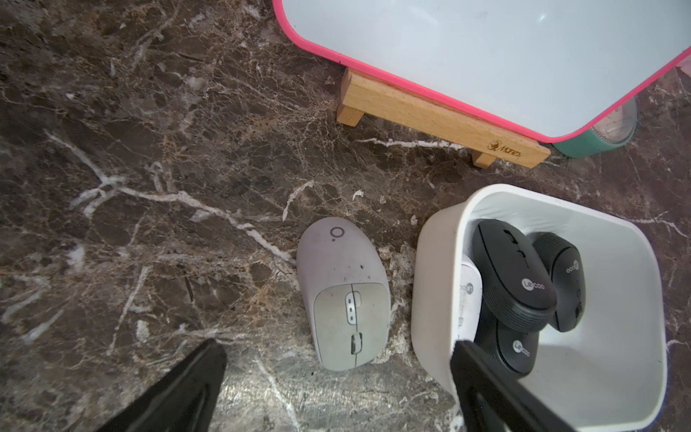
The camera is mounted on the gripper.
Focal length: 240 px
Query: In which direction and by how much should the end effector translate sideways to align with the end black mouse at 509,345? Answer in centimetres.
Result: 14.9 cm right.
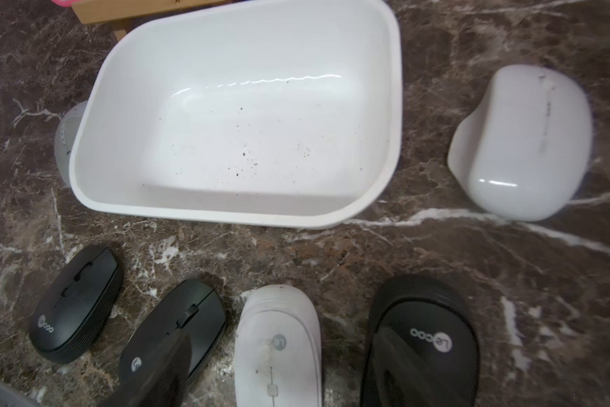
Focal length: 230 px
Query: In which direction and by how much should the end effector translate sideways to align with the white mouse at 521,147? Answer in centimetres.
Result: 14.9 cm right.
